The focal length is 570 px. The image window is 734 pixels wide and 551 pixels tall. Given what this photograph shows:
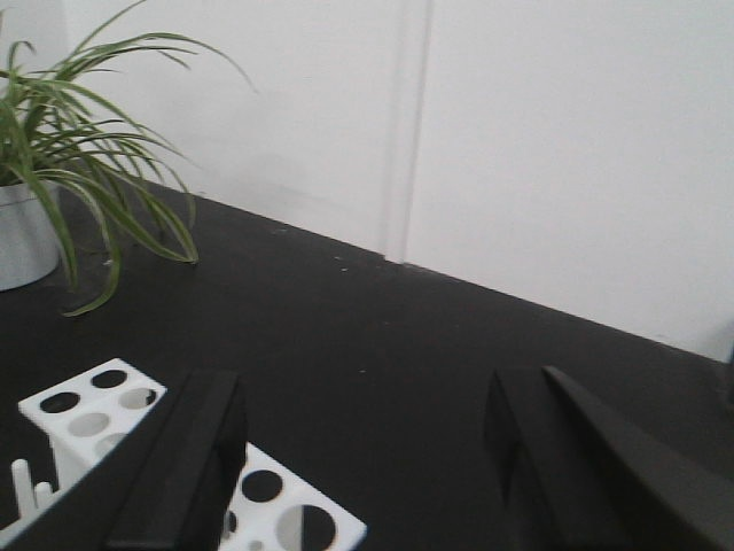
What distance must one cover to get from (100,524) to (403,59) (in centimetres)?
75.3

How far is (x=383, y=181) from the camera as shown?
835 mm

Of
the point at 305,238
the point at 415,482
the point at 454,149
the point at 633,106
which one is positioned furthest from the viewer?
the point at 305,238

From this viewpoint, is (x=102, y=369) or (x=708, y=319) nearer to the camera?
(x=102, y=369)

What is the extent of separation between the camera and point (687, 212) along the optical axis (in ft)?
2.116

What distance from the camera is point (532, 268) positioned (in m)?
0.760

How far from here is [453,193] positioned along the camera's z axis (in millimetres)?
786

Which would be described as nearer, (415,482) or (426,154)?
(415,482)

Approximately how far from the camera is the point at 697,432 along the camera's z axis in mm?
550

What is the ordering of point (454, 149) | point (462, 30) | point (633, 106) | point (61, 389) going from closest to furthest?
point (61, 389), point (633, 106), point (462, 30), point (454, 149)

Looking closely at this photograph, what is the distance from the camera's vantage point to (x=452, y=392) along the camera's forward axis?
1.878 ft

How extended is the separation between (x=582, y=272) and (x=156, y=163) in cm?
77.5

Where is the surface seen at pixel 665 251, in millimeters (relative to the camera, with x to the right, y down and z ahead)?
(350, -6, 670)

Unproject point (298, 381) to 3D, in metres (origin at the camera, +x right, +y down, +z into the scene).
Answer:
(-0.068, 0.125, 0.565)

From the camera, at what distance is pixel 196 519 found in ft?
0.256

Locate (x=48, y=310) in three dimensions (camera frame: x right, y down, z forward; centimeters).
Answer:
(-35.9, 6.1, 64.2)

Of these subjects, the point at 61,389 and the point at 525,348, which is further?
the point at 525,348

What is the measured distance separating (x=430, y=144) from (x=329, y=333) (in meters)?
0.305

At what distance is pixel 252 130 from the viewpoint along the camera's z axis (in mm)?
933

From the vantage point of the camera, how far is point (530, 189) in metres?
0.729

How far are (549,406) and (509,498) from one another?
1.8 centimetres

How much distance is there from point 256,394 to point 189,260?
0.311 metres
